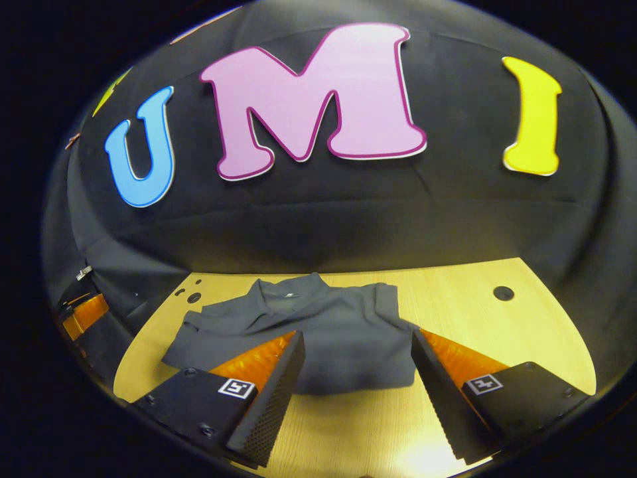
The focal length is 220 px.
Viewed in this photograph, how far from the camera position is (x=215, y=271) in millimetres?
659

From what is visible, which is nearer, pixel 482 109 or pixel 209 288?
pixel 482 109

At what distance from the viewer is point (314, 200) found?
0.37 meters

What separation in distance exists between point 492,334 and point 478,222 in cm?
26.3

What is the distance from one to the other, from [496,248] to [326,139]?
48.8 centimetres

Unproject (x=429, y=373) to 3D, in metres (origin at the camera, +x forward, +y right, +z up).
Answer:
(0.081, 0.056, -0.083)

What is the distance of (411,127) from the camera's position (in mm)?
250

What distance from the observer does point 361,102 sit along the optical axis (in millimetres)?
233

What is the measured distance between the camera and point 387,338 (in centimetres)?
32.1

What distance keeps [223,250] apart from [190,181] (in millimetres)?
238

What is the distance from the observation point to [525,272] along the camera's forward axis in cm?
34.4

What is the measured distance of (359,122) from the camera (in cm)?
25.6

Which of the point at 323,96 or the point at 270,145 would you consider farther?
the point at 270,145

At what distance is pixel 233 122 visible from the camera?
0.895 feet

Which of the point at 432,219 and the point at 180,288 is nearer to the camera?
the point at 432,219

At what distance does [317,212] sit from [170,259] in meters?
0.64

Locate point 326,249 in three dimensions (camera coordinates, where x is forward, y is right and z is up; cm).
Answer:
(47.2, 1.8, -2.8)
